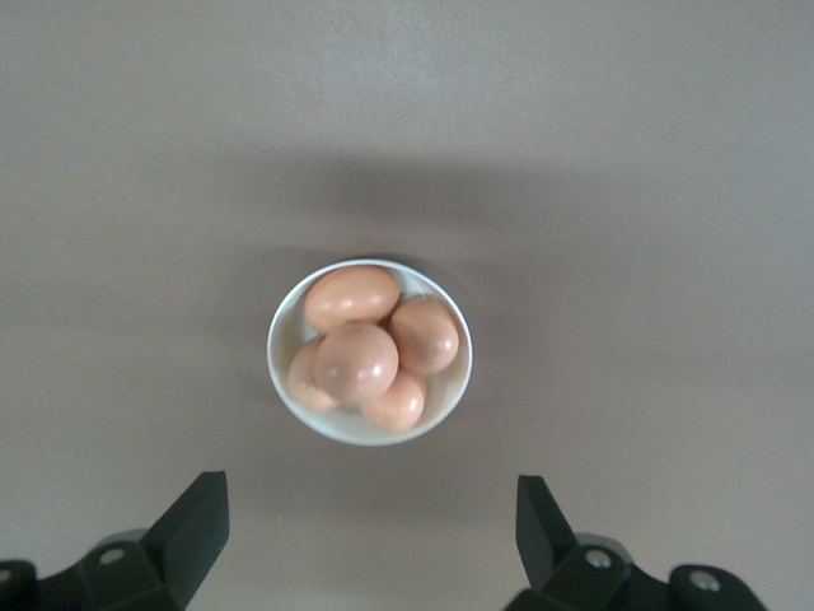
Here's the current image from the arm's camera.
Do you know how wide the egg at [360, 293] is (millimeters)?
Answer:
31 millimeters or so.
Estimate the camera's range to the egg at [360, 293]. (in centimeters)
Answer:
It's about 28.2 centimeters away.
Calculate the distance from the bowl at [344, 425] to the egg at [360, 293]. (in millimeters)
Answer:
Just about 88 millimeters.
